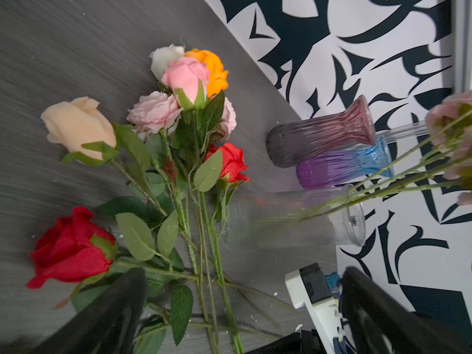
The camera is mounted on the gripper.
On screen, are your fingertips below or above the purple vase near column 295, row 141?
below
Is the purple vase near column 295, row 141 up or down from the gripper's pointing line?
down
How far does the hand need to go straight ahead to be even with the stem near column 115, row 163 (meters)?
0.133 m
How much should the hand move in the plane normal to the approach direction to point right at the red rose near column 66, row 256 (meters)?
0.133 m left / 0.044 m down
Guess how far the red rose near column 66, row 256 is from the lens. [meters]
0.158 m
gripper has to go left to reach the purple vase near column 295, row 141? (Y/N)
N
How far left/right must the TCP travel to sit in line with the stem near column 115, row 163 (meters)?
0.130 m left
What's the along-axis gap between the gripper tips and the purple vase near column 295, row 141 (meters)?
0.371 m
